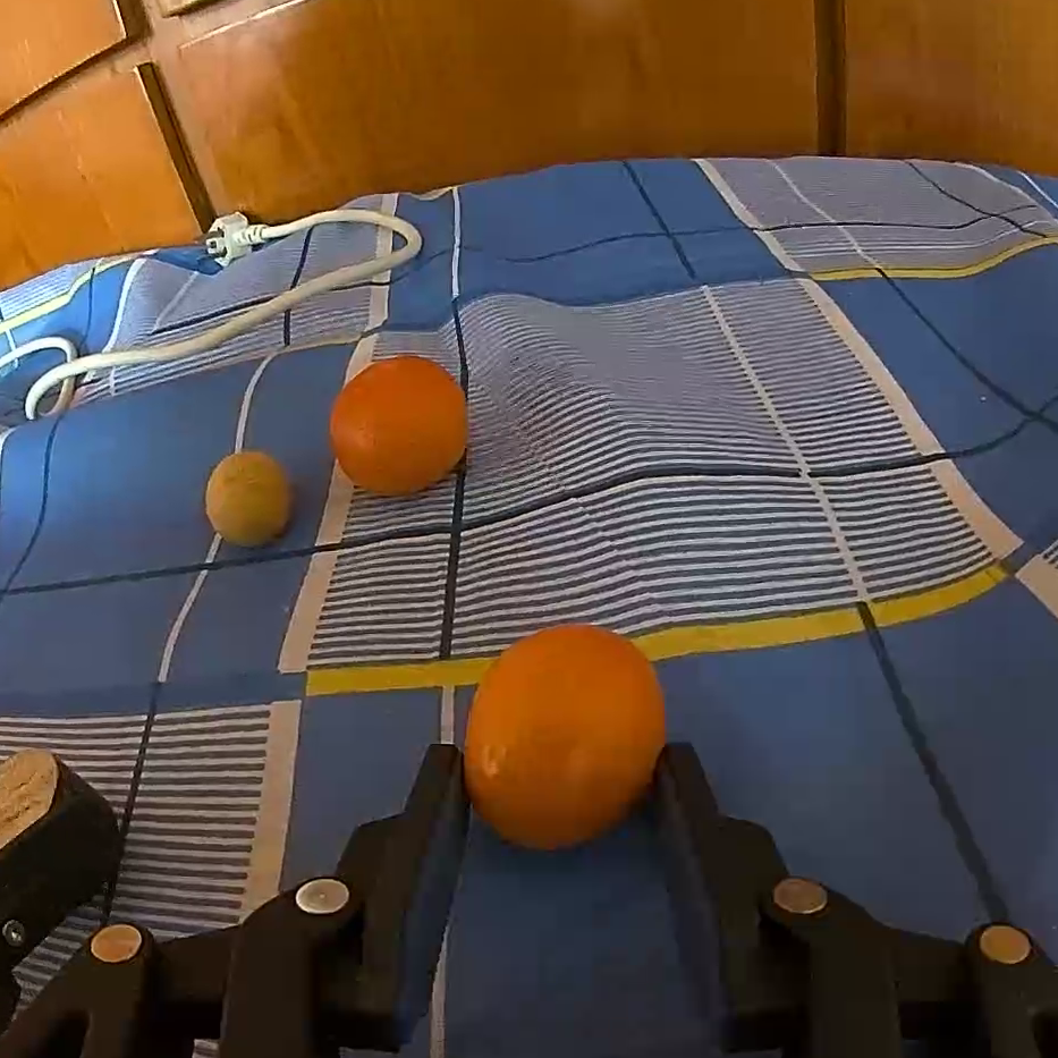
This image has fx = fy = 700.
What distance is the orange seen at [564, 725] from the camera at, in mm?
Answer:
I'd estimate 107 millimeters.
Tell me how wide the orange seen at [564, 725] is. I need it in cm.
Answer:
Looks like 3.3 centimeters.
